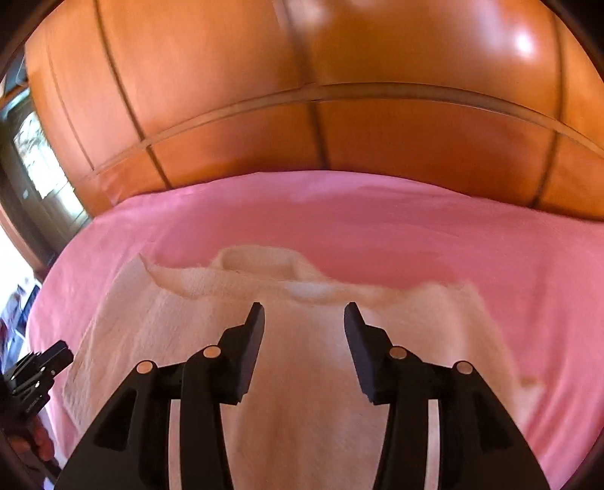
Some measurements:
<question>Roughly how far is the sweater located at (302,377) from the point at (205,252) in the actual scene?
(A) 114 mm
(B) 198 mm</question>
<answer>B</answer>
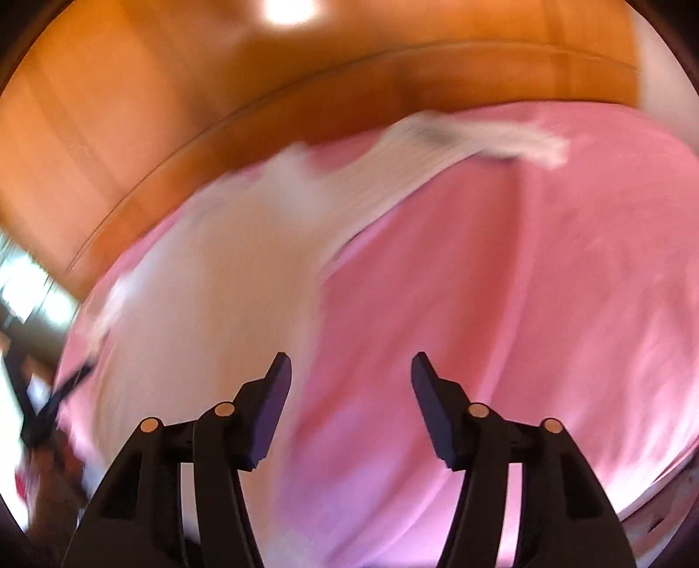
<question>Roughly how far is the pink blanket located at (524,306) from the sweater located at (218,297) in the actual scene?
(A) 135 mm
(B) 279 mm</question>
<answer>B</answer>
